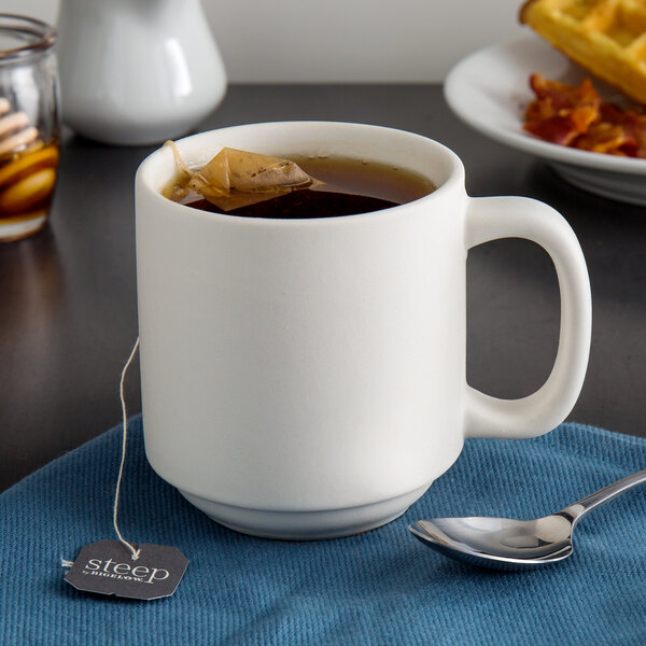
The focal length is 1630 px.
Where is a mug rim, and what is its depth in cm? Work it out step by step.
Position in the image: (246, 220)
Opposite edges: (136, 181), (462, 168)
Apparent size = √((462 - 136)² + (181 - 168)²) = 326 px
Physical size ≈ 8.1 cm
Distance = focal length × physical size / apparent size = 1630 × 8.1 / 326 = 40.5 cm
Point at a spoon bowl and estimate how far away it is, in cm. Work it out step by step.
Position in the image: (499, 539)
Opposite edges: (412, 533), (570, 544)
Apparent size = √((570 - 412)² + (544 - 533)²) = 158 px
Physical size ≈ 4.0 cm
Distance = focal length × physical size / apparent size = 1630 × 4.0 / 158 = 41.3 cm
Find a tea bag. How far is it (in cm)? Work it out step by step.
Position in the image: (238, 178)
Opposite edges: (171, 182), (322, 182)
Apparent size = 322 - 171 = 151 px
Physical size ≈ 3.9 cm
Distance = focal length × physical size / apparent size = 1630 × 3.9 / 151 = 42.1 cm
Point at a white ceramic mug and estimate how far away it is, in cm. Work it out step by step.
Position in the image: (327, 338)
Opposite edges: (143, 393), (583, 264)
Apparent size = √((583 - 143)² + (393 - 264)²) = 459 px
Physical size ≈ 11.2 cm
Distance = focal length × physical size / apparent size = 1630 × 11.2 / 459 = 39.8 cm
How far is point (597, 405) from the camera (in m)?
0.497
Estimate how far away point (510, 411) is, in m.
0.426
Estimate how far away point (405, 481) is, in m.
0.408
